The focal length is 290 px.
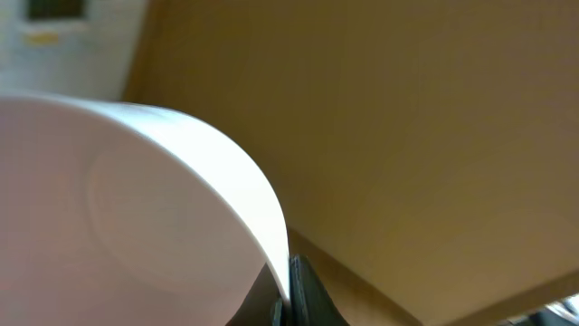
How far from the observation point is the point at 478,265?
1.793ft

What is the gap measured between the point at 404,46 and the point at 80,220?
0.41 metres

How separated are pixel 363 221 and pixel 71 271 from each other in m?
0.49

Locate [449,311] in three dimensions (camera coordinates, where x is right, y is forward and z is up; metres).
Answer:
(0.343, 0.615, -0.316)

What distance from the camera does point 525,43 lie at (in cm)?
36.8

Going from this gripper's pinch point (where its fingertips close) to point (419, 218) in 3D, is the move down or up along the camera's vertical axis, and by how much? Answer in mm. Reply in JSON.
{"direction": "down", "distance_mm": 66}

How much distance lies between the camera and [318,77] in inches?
17.36

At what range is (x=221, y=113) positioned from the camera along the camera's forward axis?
510 mm

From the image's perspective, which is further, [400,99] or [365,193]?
[365,193]

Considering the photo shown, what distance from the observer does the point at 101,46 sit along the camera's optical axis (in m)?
0.48

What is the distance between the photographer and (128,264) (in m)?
0.13

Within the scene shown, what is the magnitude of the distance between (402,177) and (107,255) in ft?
1.48

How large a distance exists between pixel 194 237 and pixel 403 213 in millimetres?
465

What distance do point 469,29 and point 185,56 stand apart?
411 mm

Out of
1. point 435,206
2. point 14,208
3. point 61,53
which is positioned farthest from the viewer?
point 435,206

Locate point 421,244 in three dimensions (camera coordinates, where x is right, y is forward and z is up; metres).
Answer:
(0.252, 0.549, -0.155)

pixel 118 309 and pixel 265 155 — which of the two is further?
pixel 265 155

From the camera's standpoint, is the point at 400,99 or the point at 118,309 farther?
the point at 400,99

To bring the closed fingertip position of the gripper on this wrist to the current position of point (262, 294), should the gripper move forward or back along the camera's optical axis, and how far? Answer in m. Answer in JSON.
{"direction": "back", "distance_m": 0.029}

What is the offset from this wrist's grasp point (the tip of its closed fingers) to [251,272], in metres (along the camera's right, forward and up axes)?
(-0.015, 0.031, -0.012)

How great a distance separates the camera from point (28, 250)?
11.3cm

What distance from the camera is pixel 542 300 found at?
53.8cm

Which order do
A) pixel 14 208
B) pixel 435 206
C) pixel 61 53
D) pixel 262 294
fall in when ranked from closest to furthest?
1. pixel 262 294
2. pixel 14 208
3. pixel 61 53
4. pixel 435 206

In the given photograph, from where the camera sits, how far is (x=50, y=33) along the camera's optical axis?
15.17 inches

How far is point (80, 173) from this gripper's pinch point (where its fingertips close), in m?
0.09

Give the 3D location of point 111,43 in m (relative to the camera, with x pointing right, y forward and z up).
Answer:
(-0.293, 0.487, 0.198)

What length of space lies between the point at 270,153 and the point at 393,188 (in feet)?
0.72
